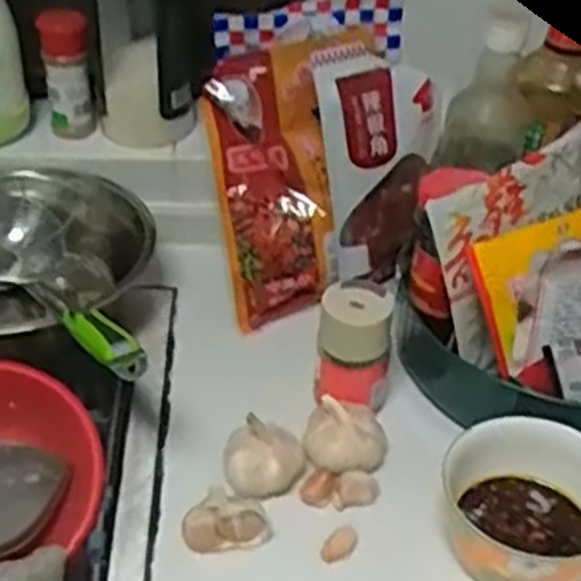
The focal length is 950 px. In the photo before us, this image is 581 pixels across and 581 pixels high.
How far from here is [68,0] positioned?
2.636ft

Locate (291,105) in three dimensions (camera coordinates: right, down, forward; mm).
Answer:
(1, -141, 740)

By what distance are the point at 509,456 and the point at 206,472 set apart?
222mm

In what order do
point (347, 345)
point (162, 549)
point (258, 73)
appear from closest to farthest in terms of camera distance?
point (162, 549)
point (347, 345)
point (258, 73)

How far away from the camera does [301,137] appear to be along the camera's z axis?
74.6 centimetres

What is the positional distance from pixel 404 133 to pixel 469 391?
8.17 inches

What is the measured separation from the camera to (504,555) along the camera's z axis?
21.48 inches

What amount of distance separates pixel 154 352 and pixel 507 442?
29.2 cm

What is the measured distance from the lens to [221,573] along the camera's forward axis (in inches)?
23.03

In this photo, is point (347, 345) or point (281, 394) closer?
point (347, 345)

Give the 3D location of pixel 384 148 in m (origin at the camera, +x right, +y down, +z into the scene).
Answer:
(0.072, -0.108, 0.735)

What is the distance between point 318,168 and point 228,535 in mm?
298

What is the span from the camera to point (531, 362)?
605 millimetres

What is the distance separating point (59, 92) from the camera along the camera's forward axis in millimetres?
806

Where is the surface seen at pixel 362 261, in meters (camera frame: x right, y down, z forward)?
(0.058, -0.023, 0.769)

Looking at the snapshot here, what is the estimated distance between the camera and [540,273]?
581 millimetres

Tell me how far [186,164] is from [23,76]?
152mm

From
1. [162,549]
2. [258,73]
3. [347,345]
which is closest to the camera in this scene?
[162,549]

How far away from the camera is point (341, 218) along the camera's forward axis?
2.431ft

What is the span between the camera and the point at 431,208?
0.586 meters

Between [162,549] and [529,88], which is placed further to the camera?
[529,88]

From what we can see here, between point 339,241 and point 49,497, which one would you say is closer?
point 49,497

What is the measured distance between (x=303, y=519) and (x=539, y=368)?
18.2 cm
